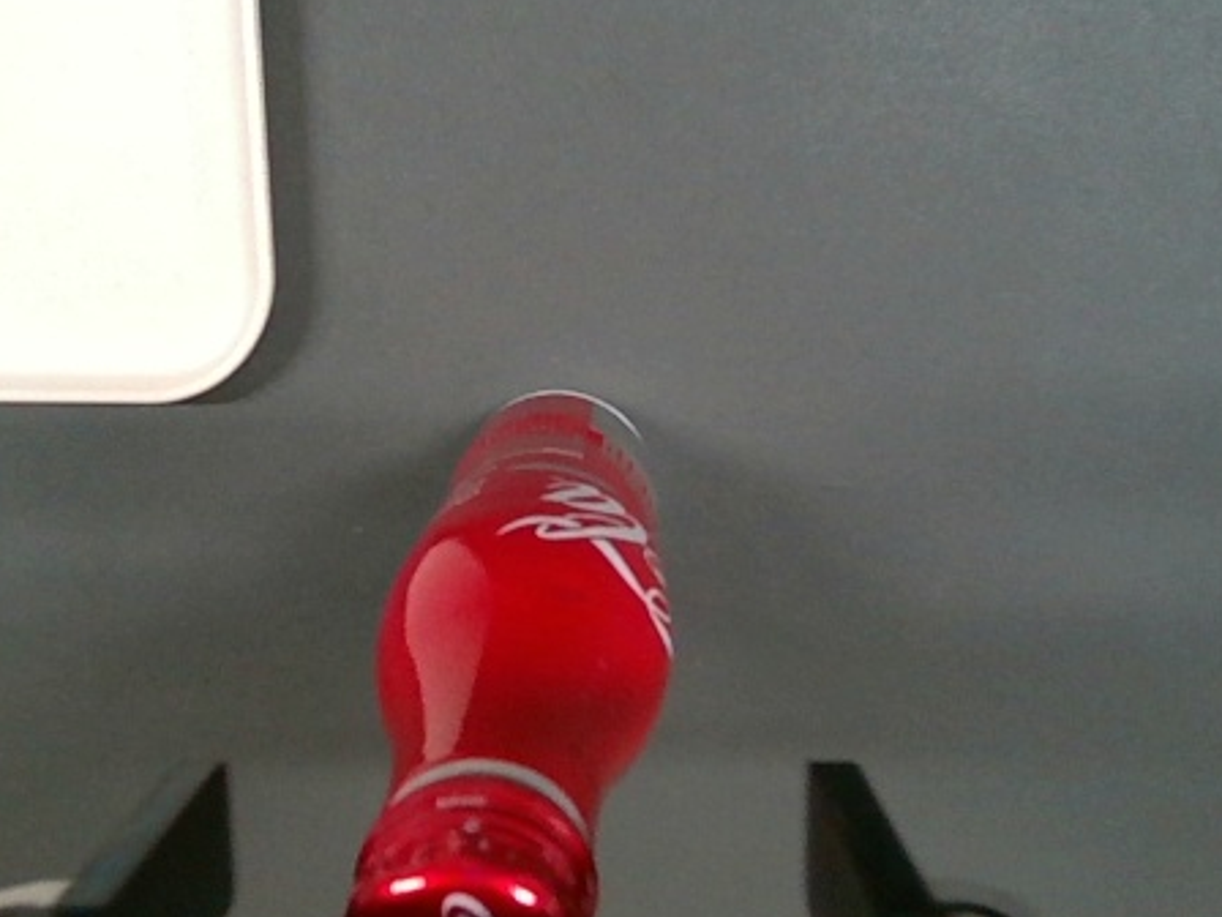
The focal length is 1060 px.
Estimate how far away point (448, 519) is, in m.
0.190
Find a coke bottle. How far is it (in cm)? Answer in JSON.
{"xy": [525, 645], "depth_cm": 15.5}
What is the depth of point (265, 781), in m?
0.312
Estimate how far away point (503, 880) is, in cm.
11.0
